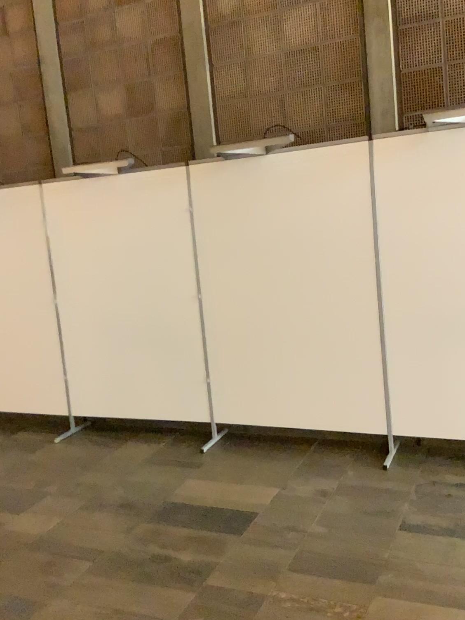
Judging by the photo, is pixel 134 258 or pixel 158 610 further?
pixel 134 258

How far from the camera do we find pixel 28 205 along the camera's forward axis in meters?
4.93

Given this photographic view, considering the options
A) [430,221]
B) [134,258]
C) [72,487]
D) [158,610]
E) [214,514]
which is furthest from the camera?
[134,258]

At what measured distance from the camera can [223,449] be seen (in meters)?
4.49

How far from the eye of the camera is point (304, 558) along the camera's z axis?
3.05m

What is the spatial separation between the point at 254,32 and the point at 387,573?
3.28m

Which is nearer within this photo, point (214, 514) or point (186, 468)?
point (214, 514)

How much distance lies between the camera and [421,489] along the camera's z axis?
3631mm

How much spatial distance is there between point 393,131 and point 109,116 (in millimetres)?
2097

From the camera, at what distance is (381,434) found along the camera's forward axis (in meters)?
4.24

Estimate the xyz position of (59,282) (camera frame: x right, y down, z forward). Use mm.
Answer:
(-1299, -203, 4934)

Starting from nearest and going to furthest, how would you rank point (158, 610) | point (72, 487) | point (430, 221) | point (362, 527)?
point (158, 610), point (362, 527), point (430, 221), point (72, 487)

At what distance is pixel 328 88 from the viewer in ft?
13.6

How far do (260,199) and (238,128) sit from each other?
59 cm

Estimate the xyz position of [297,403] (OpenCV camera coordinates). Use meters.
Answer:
(0.43, 0.61, 4.37)

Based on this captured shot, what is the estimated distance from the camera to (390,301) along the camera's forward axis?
3987 mm

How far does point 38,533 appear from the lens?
11.5 feet

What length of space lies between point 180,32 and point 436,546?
3510 mm

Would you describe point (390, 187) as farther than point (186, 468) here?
No

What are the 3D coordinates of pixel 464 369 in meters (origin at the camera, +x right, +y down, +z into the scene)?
(1.35, 0.34, 3.89)

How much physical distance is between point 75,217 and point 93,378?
3.98ft

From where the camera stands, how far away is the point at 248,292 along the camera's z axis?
172 inches

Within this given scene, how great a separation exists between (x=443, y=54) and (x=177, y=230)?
1974mm
